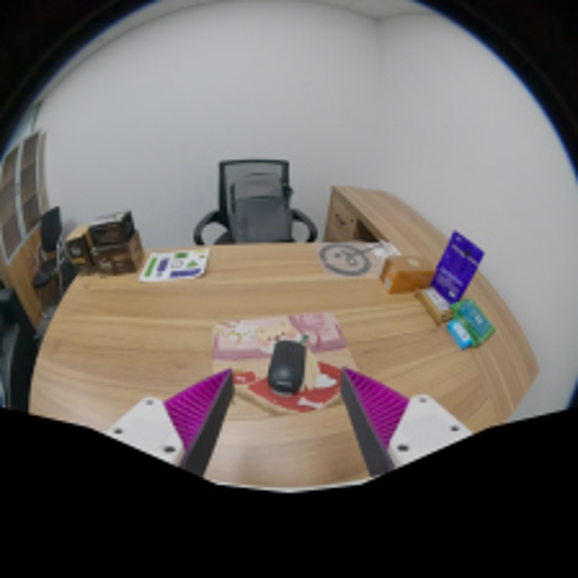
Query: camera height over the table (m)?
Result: ~0.361 metres.
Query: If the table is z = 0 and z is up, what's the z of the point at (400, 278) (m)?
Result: ~0.049 metres.
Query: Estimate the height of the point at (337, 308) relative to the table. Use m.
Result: ~0.000 metres.
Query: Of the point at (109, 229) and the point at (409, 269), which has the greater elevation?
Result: The point at (109, 229).
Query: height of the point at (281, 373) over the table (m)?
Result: ~0.033 metres.
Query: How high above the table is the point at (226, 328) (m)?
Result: ~0.000 metres.
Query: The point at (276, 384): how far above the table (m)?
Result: ~0.022 metres.
